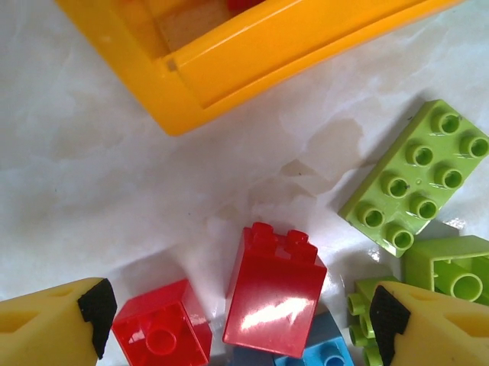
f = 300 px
Distance from the claw tips to the red lego at <277, 278> is estimated at 2.2 centimeters.
From the fingertips, the distance to the blue brick at <326, 350> comes to 6.2 centimeters.
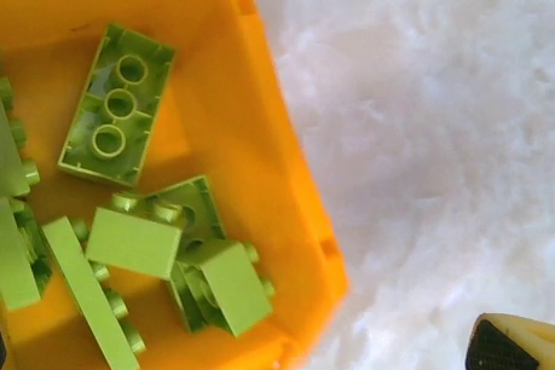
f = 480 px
Distance from the claw tips to the lime green brick at <136, 235> is estimated at 8.5 centimeters.
From the fingertips, the distance to the lime green lego at <109, 136> comes to 12.3 centimeters.
